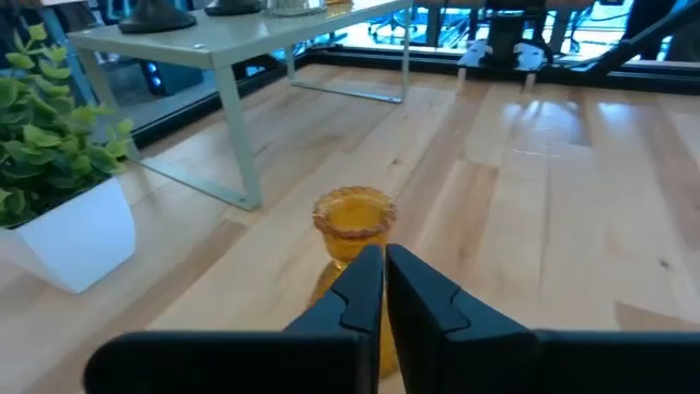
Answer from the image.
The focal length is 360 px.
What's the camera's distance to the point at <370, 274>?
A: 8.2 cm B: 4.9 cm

A

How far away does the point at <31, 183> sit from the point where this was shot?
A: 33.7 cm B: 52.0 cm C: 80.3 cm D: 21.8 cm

D

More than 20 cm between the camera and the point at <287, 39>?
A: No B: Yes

B

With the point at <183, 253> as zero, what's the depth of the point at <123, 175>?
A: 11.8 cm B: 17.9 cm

A

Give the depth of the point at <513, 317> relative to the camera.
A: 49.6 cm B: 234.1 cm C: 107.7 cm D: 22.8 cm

D

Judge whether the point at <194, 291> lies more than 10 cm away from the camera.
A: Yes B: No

A

